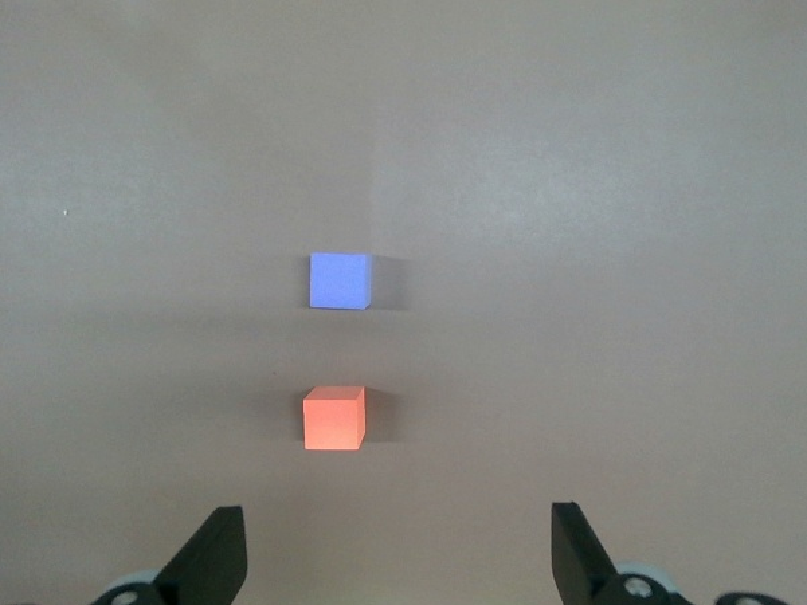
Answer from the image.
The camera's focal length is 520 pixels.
Query: In which direction and by how much should the end effector translate sideways to align with the orange block located at (332, 408)?
Result: Relative to the jaws, the side-to-side position of the orange block located at (332, 408) is 0.100 m to the left.
Query: State the lateral offset of the sky-blue block located at (341, 275) with respect to the gripper tips.
Result: Lining my fingers up with the sky-blue block located at (341, 275) takes a sideways move of 0.085 m to the left.
Query: How far is the orange block located at (332, 408) from where the picture was taken?
Result: The camera is separated from the orange block located at (332, 408) by 0.592 m.
Query: Report the distance the sky-blue block located at (341, 275) lies ahead of the fingertips along the gripper's heading.
Result: The remaining forward travel before the fingers are even with the sky-blue block located at (341, 275) is 0.413 m.
